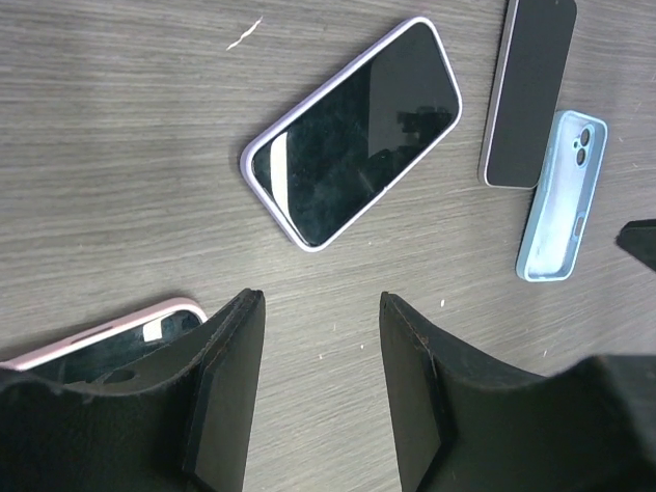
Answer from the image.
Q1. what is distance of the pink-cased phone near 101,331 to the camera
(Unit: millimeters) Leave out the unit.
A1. 199

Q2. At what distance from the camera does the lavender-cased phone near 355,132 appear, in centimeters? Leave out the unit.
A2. 24.2

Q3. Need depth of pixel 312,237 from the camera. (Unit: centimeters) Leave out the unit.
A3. 24.3

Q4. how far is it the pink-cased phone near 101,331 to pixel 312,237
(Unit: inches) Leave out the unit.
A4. 4.8

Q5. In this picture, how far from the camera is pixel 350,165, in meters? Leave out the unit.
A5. 0.245

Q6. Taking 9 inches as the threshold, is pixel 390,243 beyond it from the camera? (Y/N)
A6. Y

